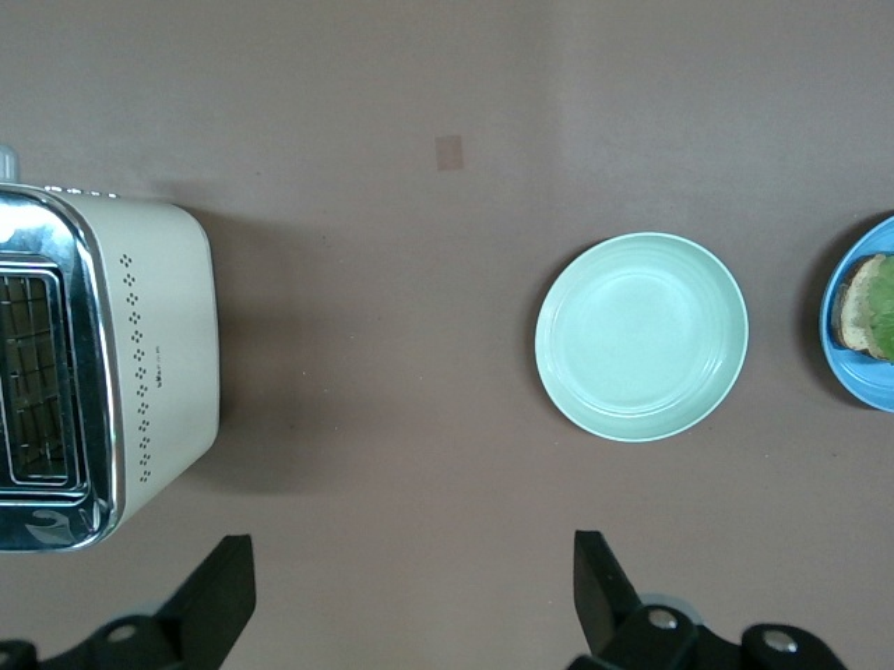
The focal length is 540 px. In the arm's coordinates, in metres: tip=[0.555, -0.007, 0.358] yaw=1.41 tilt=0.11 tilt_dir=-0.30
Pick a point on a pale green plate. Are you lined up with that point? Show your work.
Pale green plate: pixel (640, 342)
Spot straight below the gripper: (446, 329)
Error right in the picture ≈ 0.185 m
Error up in the picture ≈ -0.015 m
Picture right, in the arm's axes = (cos(yaw), sin(yaw)) = (cos(1.41), sin(1.41)) = (0.160, 0.987)
Picture up, in the arm's axes = (-sin(yaw), cos(yaw)) = (-0.987, 0.160)
Move = error right * picture right + error up * picture up = 0.185 * (0.160, 0.987) + (-0.015) * (-0.987, 0.160) = (0.044, 0.180) m
New position = tip + move = (0.555, -0.007) + (0.044, 0.180) = (0.599, 0.173) m
Length of the move = sqrt(0.044^2 + 0.180^2) = 0.185 m
Lined up (within 0.02 m)? 0.185 >= 0.02, so no
